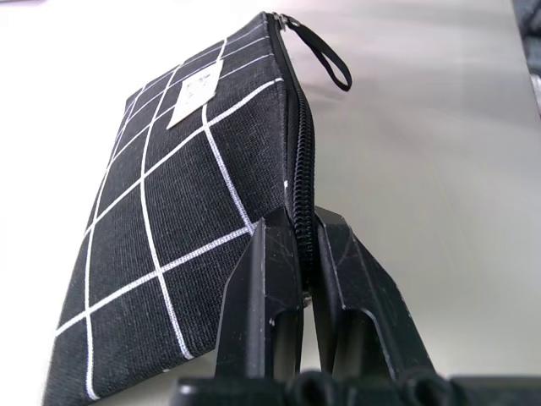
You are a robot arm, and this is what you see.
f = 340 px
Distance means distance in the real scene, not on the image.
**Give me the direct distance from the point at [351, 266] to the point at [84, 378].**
111 mm

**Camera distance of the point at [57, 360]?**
129 mm

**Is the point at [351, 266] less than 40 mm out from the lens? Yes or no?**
no

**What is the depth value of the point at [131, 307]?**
118 mm

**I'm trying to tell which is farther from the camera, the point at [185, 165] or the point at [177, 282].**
the point at [185, 165]

